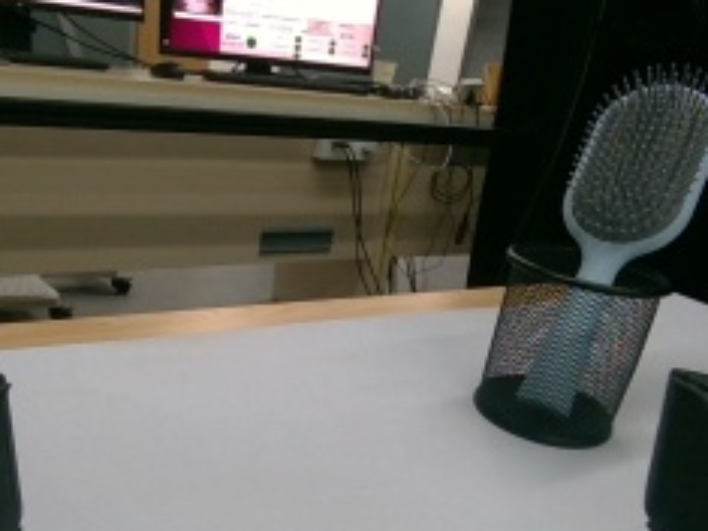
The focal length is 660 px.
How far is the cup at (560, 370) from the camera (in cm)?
37.0
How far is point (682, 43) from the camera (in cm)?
116.7
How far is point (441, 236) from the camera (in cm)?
181.2
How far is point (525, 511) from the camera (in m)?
0.309
